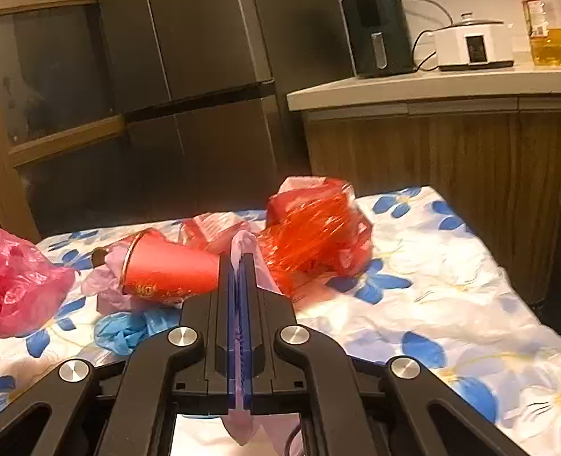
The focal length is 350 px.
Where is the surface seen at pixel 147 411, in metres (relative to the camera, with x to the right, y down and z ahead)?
(-0.025, 0.037, 0.060)

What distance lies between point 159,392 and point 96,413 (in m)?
0.017

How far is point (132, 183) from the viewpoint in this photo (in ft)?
4.738

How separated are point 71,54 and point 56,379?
1.514 meters

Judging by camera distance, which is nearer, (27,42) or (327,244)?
(327,244)

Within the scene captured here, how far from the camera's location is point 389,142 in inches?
35.27

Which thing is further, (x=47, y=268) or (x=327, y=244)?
(x=327, y=244)

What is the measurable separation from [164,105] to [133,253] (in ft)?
3.214

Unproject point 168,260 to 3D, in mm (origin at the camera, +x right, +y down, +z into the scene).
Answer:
(-90, 28, 279)

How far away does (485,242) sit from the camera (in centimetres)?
85.6

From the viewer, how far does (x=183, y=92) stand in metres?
1.033

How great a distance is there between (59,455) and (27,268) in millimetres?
197

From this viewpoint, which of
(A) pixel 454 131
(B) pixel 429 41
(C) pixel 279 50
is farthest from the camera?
(B) pixel 429 41

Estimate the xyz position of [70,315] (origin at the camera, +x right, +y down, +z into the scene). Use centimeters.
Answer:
(-23.9, 11.1, 35.4)

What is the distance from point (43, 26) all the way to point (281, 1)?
944 millimetres

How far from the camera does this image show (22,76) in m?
0.967

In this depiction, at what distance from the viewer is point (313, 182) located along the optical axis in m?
0.342

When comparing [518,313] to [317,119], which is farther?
[317,119]

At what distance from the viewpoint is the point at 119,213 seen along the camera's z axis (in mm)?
1419

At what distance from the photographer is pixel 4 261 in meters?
0.178

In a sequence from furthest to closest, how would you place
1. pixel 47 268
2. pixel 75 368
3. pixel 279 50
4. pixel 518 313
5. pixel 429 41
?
pixel 429 41
pixel 279 50
pixel 518 313
pixel 47 268
pixel 75 368

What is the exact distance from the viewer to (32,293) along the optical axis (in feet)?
0.613

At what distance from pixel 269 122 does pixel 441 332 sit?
78.0cm
